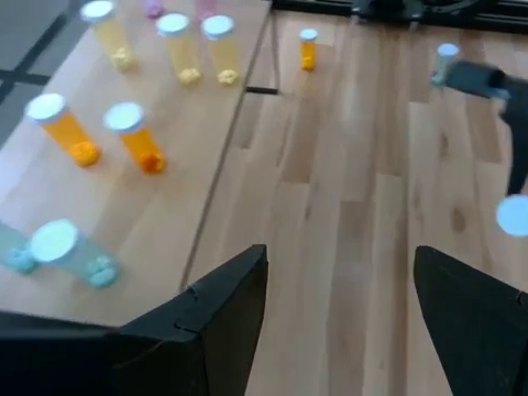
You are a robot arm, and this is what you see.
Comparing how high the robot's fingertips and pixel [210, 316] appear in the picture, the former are higher.
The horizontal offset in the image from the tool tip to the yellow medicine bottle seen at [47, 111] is 21 centimeters left.
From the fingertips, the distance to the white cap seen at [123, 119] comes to 22 centimeters.
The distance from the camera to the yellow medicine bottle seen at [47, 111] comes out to 26 centimeters.
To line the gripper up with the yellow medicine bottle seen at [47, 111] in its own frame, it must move 3 centimeters up.
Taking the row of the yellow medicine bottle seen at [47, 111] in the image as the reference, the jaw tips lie below it.
